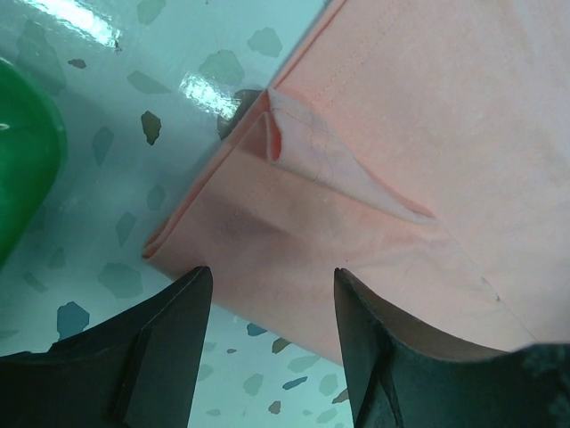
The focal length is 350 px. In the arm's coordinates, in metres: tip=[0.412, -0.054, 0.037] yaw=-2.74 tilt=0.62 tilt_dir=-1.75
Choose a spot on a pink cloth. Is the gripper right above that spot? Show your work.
Pink cloth: pixel (401, 158)
Spot straight below the gripper: (254, 250)
Offset right in the image ≈ 0.084 m
Offset up in the image ≈ 0.041 m
Image right, in the arm's axes = (cos(yaw), sin(yaw)) = (cos(-2.74), sin(-2.74)) = (-0.920, -0.391)
Image up, in the arm's axes = (-sin(yaw), cos(yaw)) = (0.391, -0.920)
Move = offset right · image right + offset up · image up = 0.084 · (-0.920, -0.391) + 0.041 · (0.391, -0.920) = (-0.061, -0.071) m
Target = tip + move = (0.412, -0.054) + (-0.061, -0.071) = (0.351, -0.125) m
Length of the move = √((-0.061)² + (-0.071)²) = 0.094 m
Lined up (within 0.02 m)? 0.094 ≥ 0.02, so no
